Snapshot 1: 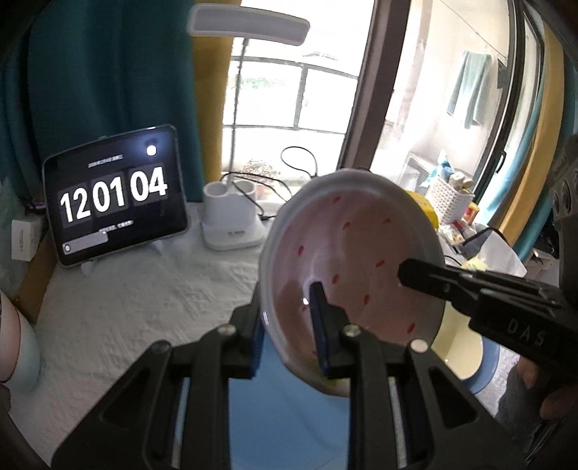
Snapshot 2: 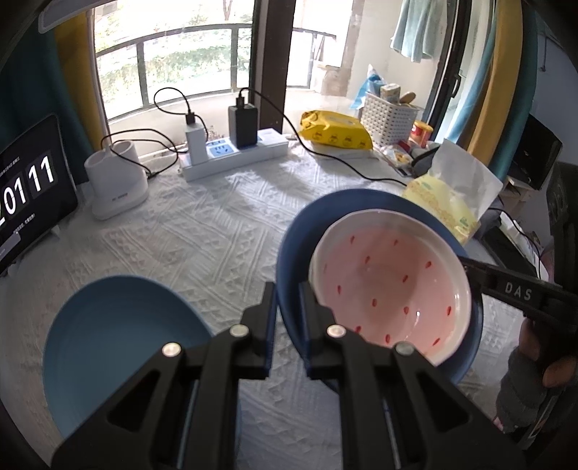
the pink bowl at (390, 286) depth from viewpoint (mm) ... 173
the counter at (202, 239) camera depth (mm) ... 242
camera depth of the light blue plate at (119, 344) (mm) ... 139
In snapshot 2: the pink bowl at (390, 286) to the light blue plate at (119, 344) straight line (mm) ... 250
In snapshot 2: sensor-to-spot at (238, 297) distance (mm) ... 200
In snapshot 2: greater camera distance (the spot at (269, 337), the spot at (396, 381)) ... spot at (269, 337)
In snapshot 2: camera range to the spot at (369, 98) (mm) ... 393
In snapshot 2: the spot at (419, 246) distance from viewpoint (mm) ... 159
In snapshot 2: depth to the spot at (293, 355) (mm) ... 169
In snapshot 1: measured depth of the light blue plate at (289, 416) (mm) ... 168
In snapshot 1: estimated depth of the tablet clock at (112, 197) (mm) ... 255
